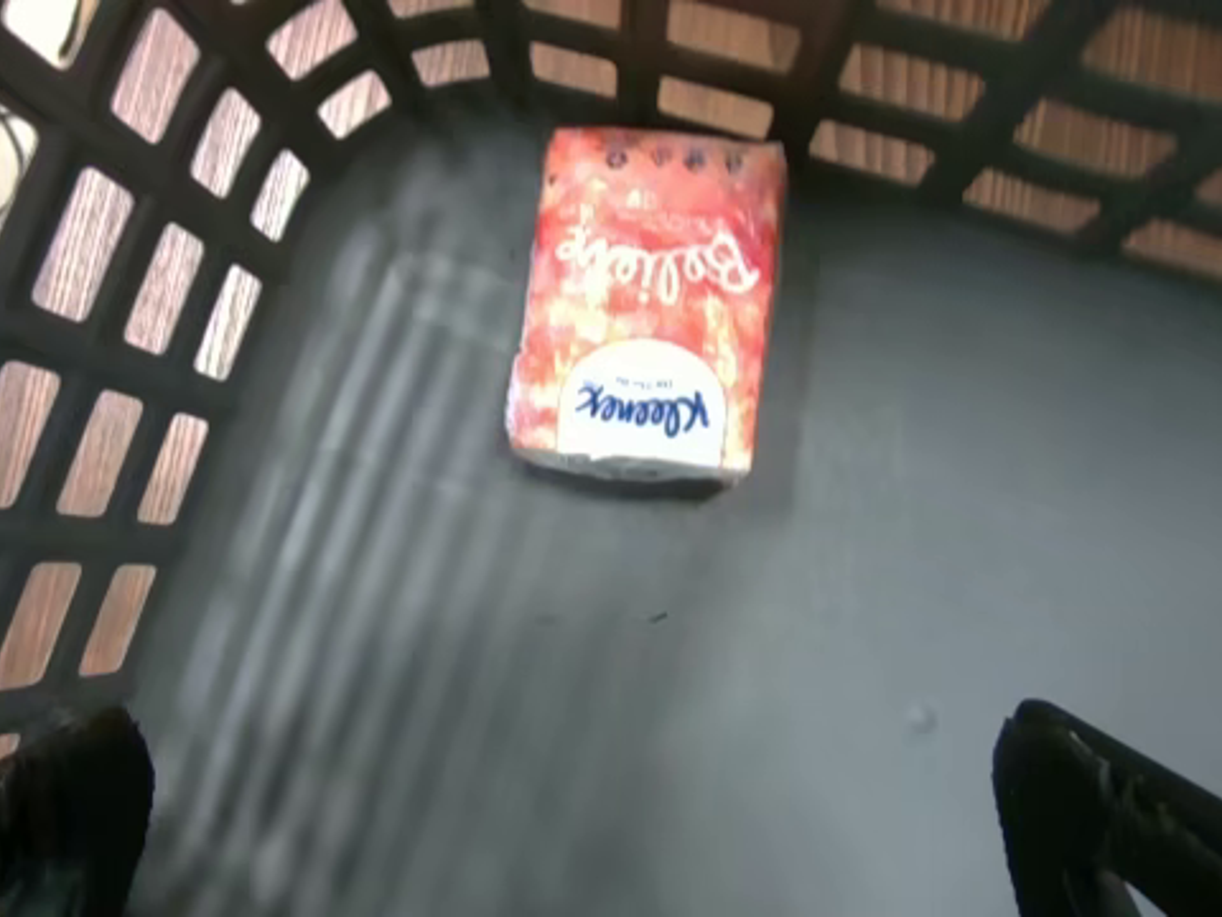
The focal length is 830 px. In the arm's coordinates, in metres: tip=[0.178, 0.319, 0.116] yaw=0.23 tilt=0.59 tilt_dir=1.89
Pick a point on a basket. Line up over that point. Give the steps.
Basket: pixel (515, 691)
Going straight down, the gripper lands at: (598, 661)
Error right in the image: about -0.019 m
Error up in the image: about -0.008 m
Image right, in the arm's axes = (cos(yaw), sin(yaw)) = (cos(0.23), sin(0.23)) = (0.974, 0.228)
Image up, in the arm's axes = (-sin(yaw), cos(yaw)) = (-0.228, 0.974)
Move = error right * image right + error up * image up = -0.019 * (0.974, 0.228) + (-0.008) * (-0.228, 0.974) = (-0.017, -0.012) m
Target = tip + move = (0.178, 0.319) + (-0.017, -0.012) = (0.161, 0.307) m
Distance to move = sqrt((-0.017)^2 + (-0.012)^2) = 0.021 m
Lined up to begin with (within 0.02 m)? 0.021 >= 0.02, so no
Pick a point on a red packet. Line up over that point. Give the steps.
Red packet: pixel (635, 390)
Going straight down, the gripper lands at: (598, 661)
Error right in the image: about 0.008 m
Error up in the image: about 0.059 m
Image right, in the arm's axes = (cos(yaw), sin(yaw)) = (cos(0.23), sin(0.23)) = (0.974, 0.228)
Image up, in the arm's axes = (-sin(yaw), cos(yaw)) = (-0.228, 0.974)
Move = error right * image right + error up * image up = 0.008 * (0.974, 0.228) + 0.059 * (-0.228, 0.974) = (-0.006, 0.059) m
Target = tip + move = (0.178, 0.319) + (-0.006, 0.059) = (0.172, 0.378) m
Distance to move = sqrt((-0.006)^2 + 0.059^2) = 0.059 m
Lined up to begin with (within 0.02 m)? 0.059 >= 0.02, so no
